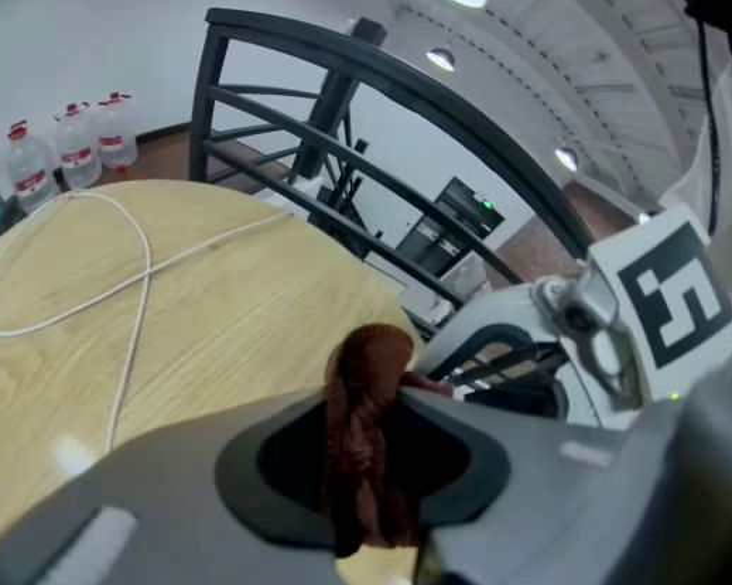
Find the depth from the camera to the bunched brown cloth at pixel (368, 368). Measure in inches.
About 4 in
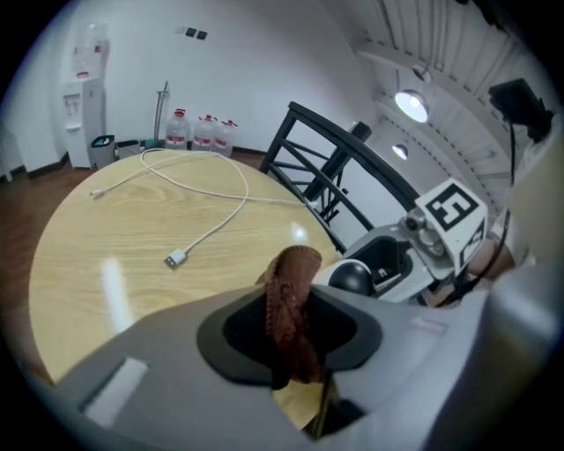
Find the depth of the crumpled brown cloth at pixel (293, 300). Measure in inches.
About 3 in
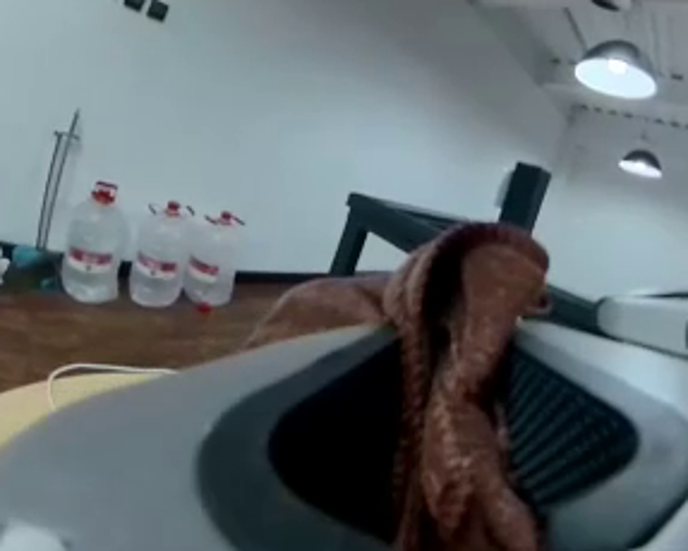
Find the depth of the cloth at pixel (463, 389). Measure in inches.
About 4 in
